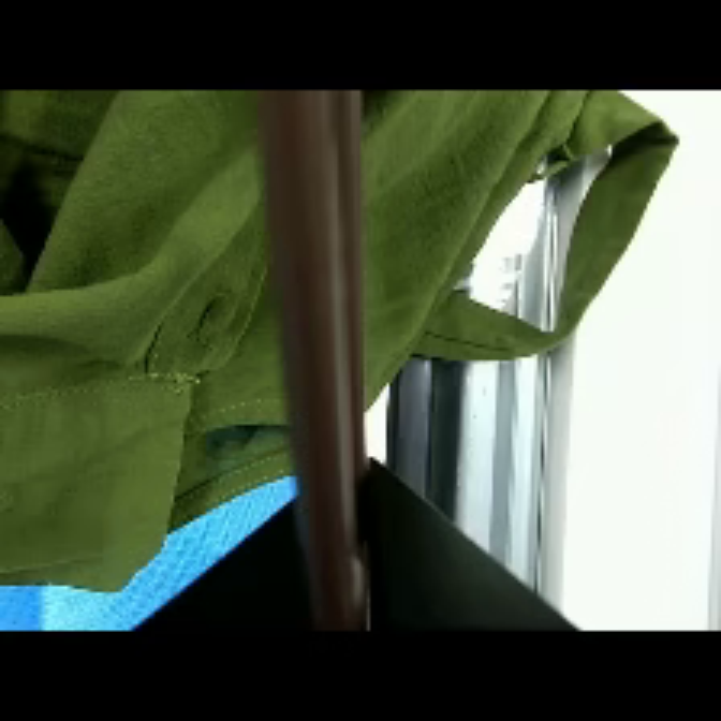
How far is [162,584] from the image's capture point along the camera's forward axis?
0.829ft

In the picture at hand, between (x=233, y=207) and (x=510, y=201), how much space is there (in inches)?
5.31

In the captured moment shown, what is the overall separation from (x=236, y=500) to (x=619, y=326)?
17.2cm

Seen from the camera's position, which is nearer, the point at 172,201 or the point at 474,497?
the point at 172,201

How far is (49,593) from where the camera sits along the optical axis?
0.775 feet

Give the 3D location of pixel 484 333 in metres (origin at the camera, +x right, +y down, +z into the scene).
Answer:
(0.056, -0.015, 0.291)

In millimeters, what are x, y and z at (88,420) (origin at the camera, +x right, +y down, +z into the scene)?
(-60, 11, 186)

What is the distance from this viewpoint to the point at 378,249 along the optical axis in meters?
0.24

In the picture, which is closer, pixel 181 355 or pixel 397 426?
pixel 181 355

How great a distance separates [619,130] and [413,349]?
113mm

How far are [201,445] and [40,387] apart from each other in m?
0.08

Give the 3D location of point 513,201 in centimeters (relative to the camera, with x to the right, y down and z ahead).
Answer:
(6.9, -6.7, 30.0)

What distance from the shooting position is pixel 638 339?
1.051 feet

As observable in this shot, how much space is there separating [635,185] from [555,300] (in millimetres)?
53

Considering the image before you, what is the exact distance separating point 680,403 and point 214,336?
0.22m

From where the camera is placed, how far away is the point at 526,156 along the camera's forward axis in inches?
10.68

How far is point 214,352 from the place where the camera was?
0.21 meters

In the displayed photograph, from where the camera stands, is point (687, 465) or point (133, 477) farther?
point (687, 465)

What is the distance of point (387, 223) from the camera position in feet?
0.80

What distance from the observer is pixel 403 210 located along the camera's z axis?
0.801ft

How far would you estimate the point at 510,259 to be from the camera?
301mm
